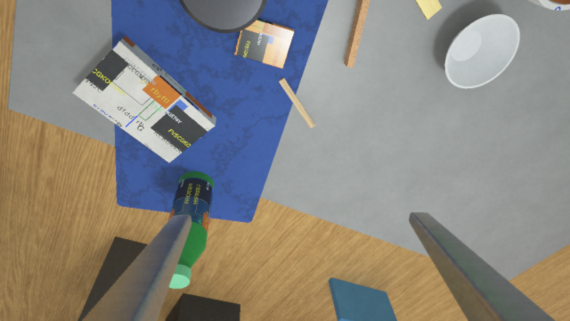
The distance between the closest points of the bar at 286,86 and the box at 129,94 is 101 millimetres.
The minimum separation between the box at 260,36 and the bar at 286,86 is 15 millimetres.
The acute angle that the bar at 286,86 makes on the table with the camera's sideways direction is 58°.
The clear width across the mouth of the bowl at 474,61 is 83 millimetres.
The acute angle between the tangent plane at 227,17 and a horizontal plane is 0°.
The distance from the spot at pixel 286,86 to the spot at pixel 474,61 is 253 millimetres.
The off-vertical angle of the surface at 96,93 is 90°.
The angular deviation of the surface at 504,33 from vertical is 33°.
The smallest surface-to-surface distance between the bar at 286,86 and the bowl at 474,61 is 179 millimetres.
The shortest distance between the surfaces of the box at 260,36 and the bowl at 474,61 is 186 millimetres.
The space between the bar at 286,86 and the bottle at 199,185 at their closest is 178 millimetres.
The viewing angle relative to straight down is 37°.
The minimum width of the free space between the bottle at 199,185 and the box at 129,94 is 40 millimetres.
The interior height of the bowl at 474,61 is 33 millimetres.
